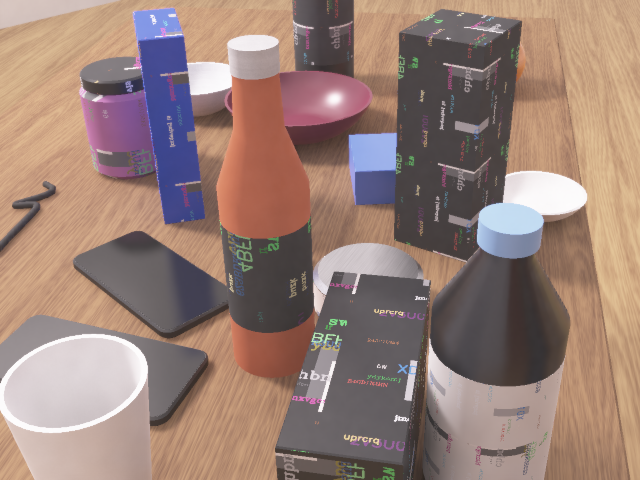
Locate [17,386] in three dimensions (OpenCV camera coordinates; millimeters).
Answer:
(-158, 77, 420)

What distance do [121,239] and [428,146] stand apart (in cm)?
28.2

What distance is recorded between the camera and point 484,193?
0.670 metres

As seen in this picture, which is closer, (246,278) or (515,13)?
(246,278)

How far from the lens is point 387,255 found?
631 mm

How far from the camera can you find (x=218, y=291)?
0.642 metres

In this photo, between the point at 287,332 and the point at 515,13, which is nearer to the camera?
the point at 287,332

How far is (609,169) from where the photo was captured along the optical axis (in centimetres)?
251.7

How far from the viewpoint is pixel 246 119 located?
47.9 centimetres

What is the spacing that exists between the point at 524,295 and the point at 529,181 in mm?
420

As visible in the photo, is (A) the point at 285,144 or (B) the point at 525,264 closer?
(B) the point at 525,264

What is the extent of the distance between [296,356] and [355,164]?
26.1 cm

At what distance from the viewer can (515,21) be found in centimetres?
63.0

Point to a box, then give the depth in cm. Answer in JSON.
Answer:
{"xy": [452, 127], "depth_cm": 62.9}

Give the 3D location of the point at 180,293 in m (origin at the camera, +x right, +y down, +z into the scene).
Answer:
(-0.111, 0.043, 0.641)

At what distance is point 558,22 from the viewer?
3.830m

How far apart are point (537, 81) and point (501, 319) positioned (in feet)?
2.391

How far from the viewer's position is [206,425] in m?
0.527
